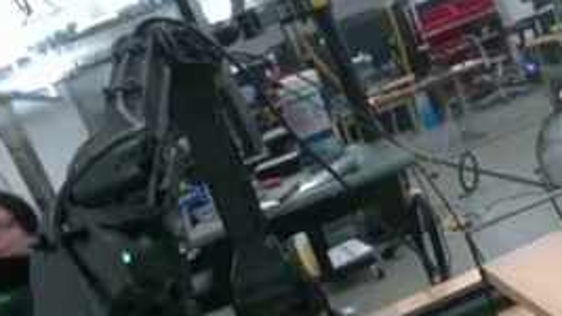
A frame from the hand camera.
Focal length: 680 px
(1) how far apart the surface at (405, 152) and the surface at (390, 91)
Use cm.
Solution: 337
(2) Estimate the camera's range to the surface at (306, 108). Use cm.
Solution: 166
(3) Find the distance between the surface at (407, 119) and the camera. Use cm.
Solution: 463
